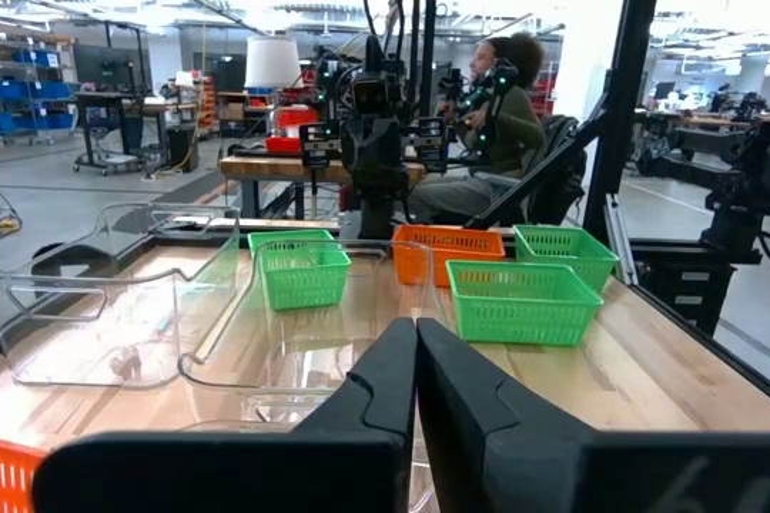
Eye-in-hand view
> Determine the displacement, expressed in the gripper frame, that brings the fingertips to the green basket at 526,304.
Right: 143 millimeters, down: 153 millimeters, forward: 344 millimeters.
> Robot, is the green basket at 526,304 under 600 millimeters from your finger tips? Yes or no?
Yes.
